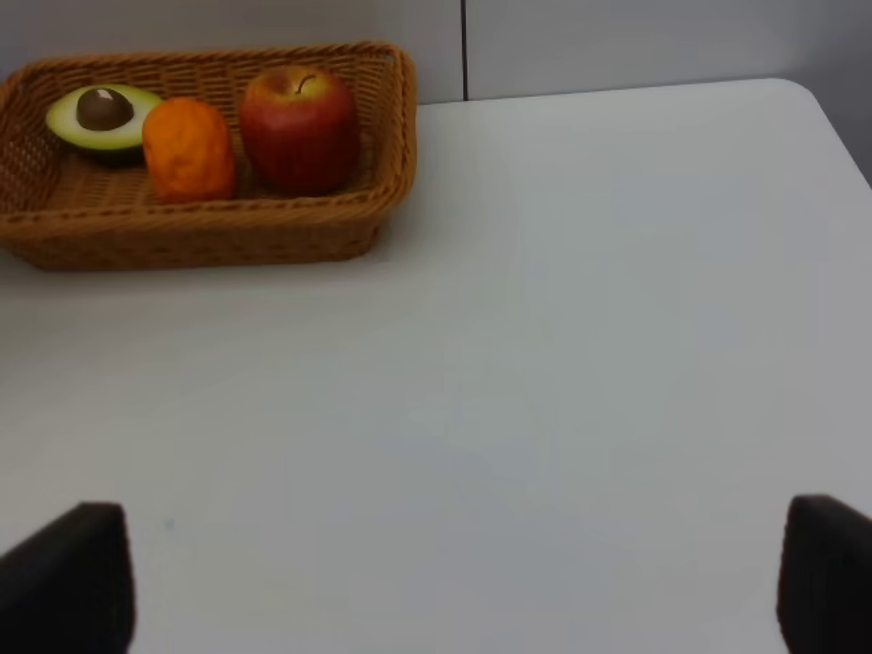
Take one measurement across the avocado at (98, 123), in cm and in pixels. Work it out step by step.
True size: about 5.4 cm
Endpoints: (88, 156), (111, 84)
Size in the image = sqrt((111 - 88)^2 + (156 - 84)^2) = 76 px
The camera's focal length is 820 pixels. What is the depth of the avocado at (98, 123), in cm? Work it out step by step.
Distance = focal length * true size / size in the image = 820 * 5.4 / 76 = 58.3 cm
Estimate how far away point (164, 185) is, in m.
0.53
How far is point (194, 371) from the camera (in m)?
0.49
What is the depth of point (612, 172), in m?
0.60
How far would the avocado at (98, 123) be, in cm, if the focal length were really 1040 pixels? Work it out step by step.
Distance = focal length * true size / size in the image = 1040 * 5.4 / 76 = 73.9 cm
